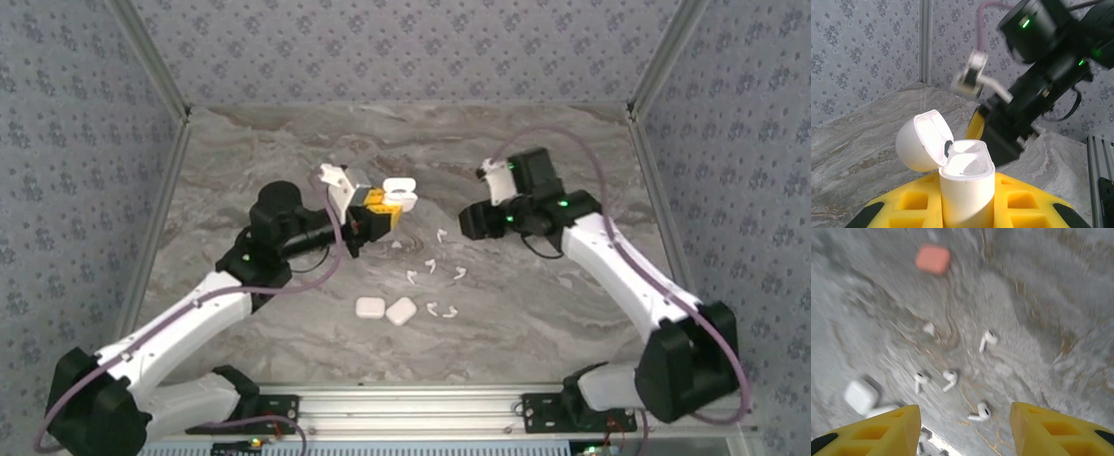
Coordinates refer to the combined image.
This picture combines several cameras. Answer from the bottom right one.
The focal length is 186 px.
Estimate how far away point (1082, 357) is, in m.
0.22
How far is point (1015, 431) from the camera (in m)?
0.09
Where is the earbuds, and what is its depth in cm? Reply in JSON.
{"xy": [987, 339], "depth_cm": 26.5}
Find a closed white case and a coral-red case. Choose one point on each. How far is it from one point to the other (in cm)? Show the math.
Closed white case: pixel (859, 395), depth ≈ 29.2 cm
Coral-red case: pixel (932, 259), depth ≈ 30.3 cm
Gap in the image plane ≈ 24.8 cm
Depth gap = 30.3 − 29.2 = 1.1 cm
Distance = √(gap in the image plane² + depth gap²) = √(24.8² + 1.1²) = 24.8 cm
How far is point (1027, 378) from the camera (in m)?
0.24
